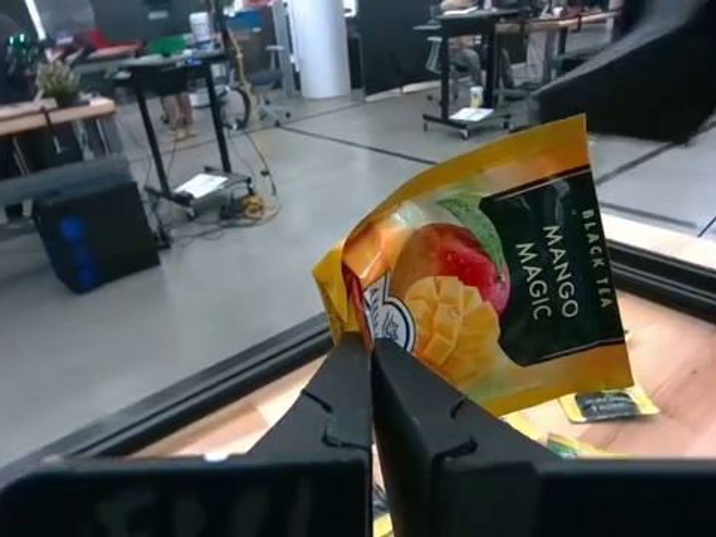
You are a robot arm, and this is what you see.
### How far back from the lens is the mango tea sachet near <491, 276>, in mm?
I'd say 118 millimetres.

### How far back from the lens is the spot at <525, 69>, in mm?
I'd say 4810 millimetres.

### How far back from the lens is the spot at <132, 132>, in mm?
I'd say 3534 millimetres.

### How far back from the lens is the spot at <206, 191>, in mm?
I'd say 3224 millimetres.

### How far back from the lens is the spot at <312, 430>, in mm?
I'd say 64 millimetres.

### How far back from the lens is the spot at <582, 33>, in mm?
I'd say 4859 millimetres.

